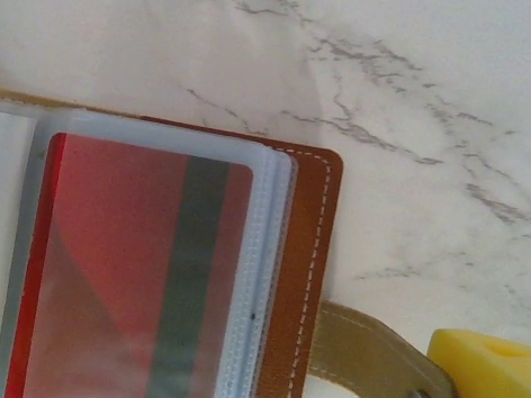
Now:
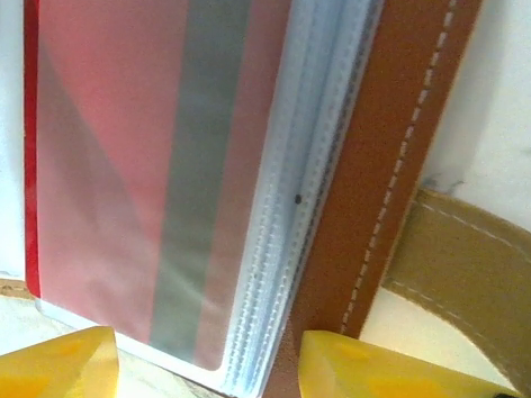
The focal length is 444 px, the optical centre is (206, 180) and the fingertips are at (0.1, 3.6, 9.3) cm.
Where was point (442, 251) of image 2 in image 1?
[337, 340]
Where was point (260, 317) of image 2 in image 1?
out of view
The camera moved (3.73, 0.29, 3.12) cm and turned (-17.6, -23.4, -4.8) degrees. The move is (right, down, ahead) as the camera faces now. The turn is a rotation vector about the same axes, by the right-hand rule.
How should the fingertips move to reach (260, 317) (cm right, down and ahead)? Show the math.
In image 1: out of view, so can't triangulate
Estimated depth ≈ 8.8 cm
Right of the camera = (x - centre x) · depth / focal length = (260 - 206) · 8.8 / 444 = 1.1 cm
Down from the camera = (y - centre y) · depth / focal length = (317 - 180) · 8.8 / 444 = 2.7 cm
Offset = (right, down, depth) - fingertips = (1.1, 2.7, 8.8) - (0.1, 3.6, 9.3) = (1.0, -0.9, -0.5) cm
If I closed now, would that point be between the fingertips? maybe
